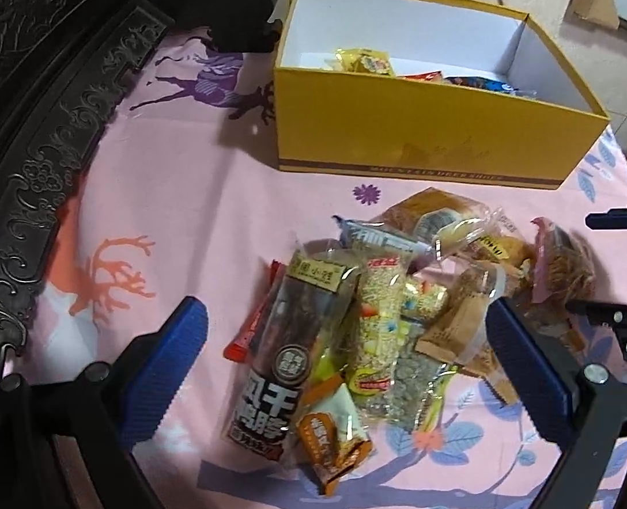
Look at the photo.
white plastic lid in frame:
no
the spot at (536, 191) depth (from camera):
0.342 m
the pink patterned tablecloth at (161, 208) range from camera:
0.323 m
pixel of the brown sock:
not visible
the spot at (109, 304) camera distance:
0.256 m
